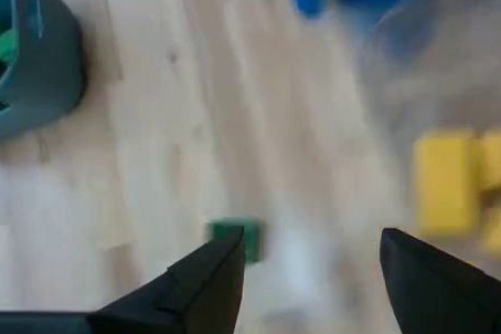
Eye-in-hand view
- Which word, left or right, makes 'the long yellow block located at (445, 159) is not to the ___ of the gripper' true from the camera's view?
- left
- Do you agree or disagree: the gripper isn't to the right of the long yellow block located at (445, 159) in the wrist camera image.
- agree
